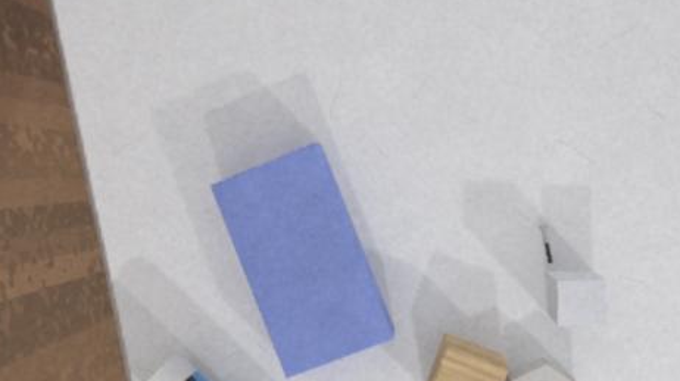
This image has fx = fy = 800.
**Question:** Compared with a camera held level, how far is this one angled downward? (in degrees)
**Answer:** About 84°.

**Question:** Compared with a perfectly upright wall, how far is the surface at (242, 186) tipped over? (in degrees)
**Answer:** About 90°.

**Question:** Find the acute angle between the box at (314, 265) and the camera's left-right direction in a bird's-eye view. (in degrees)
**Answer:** About 68°.

